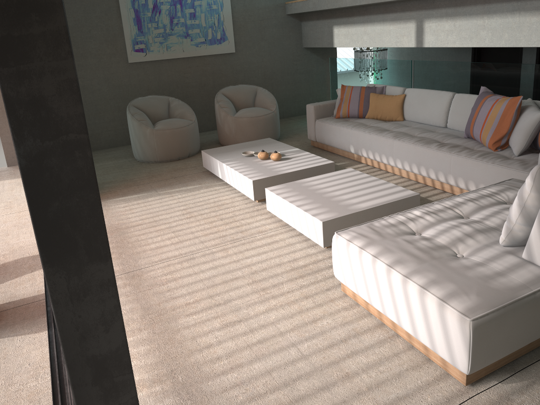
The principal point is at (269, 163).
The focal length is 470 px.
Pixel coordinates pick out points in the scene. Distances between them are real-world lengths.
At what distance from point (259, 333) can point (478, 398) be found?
1078 mm

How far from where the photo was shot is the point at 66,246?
87 centimetres

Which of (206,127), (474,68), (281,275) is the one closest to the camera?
(281,275)

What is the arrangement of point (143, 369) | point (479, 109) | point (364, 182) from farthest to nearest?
point (479, 109), point (364, 182), point (143, 369)

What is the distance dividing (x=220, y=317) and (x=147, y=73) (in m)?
5.23

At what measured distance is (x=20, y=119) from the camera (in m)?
0.80

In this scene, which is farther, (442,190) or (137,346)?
(442,190)

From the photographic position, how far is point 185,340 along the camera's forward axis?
2485mm

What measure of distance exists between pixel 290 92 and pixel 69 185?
24.9 ft

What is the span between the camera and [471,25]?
16.6 ft

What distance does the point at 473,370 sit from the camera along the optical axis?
1.95 meters

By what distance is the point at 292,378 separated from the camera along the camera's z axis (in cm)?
216

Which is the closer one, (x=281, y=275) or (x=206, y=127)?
(x=281, y=275)

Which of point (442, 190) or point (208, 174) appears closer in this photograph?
point (442, 190)

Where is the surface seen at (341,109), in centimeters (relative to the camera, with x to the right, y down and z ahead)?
(90, -67, 585)

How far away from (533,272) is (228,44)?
20.4 ft

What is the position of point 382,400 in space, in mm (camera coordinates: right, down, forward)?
(480, 1015, 1995)

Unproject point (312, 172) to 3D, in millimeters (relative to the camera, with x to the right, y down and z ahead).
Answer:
(412, 85, 4519)

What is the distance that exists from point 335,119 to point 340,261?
337cm

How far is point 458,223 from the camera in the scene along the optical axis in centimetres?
267

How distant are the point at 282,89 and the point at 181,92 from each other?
182 cm

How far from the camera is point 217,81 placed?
25.1ft

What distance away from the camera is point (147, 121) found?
6.05 metres
